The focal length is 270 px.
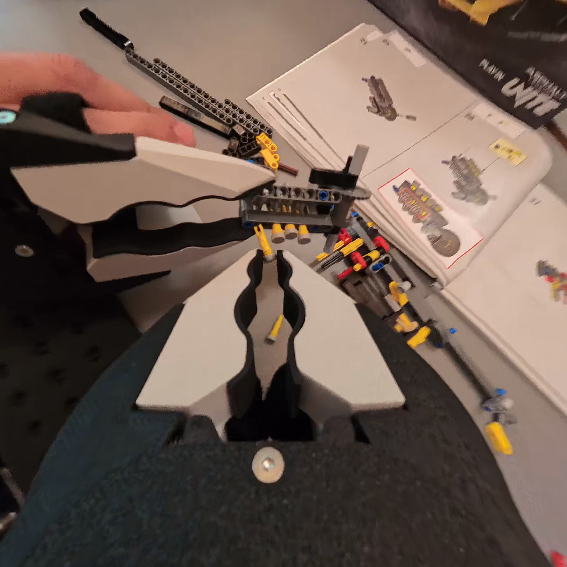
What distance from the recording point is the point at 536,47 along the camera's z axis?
275mm

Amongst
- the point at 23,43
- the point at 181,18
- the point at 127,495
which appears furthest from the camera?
the point at 181,18

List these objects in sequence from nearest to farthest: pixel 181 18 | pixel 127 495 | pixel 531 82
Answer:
pixel 127 495 < pixel 181 18 < pixel 531 82

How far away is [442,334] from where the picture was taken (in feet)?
0.759

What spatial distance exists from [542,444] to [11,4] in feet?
2.028

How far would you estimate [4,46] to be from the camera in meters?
0.224

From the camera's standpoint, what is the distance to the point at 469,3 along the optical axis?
0.278 metres

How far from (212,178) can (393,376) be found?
0.337ft

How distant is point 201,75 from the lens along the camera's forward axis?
10.17 inches

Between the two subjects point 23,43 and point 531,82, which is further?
point 531,82

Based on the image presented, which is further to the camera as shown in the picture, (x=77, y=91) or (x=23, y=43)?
(x=23, y=43)

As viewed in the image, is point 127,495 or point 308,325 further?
point 308,325

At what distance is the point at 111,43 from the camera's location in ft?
0.806

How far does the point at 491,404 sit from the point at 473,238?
146 millimetres

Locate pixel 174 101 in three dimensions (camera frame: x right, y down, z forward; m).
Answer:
(-0.100, -0.167, 0.238)

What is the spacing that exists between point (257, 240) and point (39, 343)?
0.169 m

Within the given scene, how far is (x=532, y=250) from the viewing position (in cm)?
28.3

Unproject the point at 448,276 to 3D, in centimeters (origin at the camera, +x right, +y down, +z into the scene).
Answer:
(14.8, -0.7, 24.7)

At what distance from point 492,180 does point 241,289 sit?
30.1cm

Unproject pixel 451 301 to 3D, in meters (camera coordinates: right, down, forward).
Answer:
(0.154, 0.016, 0.253)

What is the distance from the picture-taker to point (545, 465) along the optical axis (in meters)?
0.240

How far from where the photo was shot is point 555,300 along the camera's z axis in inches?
10.84

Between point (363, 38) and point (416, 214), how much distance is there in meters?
0.225
